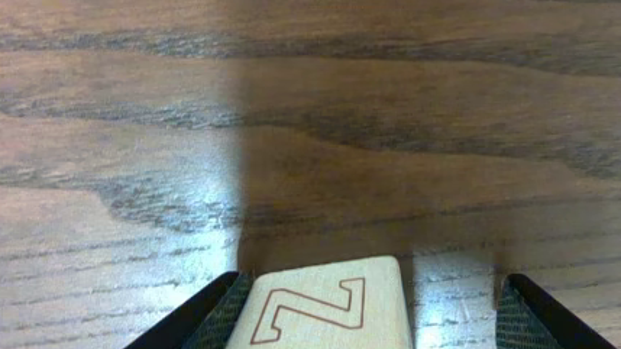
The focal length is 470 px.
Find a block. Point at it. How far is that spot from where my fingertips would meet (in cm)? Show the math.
Where the fingertips would meet: at (365, 296), depth ~ 9.5 cm
Block: at (323, 332), depth ~ 7.5 cm
Forward = object depth - fingertip depth = 7.5 - 9.5 = -2.0 cm
Right of the fingertips ~ -0.6 cm
Down from the fingertips ~ -0.2 cm
Distance = sqrt(forward**2 + right**2 + down**2) = sqrt((-2.0)**2 + (-0.6)**2 + (-0.2)**2) = 2.1 cm
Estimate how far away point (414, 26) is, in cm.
8.6
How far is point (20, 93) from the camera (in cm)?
8.9
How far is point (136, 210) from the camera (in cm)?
9.4
